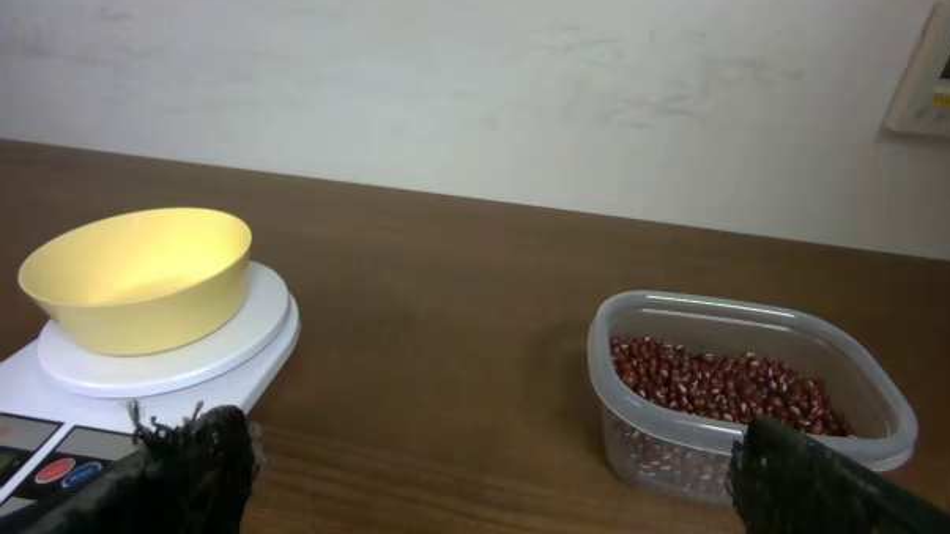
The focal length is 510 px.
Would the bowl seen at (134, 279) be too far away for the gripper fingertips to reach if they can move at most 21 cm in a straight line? Yes
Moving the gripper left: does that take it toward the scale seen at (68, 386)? Yes
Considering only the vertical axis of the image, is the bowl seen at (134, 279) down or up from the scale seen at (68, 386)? up
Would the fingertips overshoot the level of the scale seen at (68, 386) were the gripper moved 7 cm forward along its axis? No
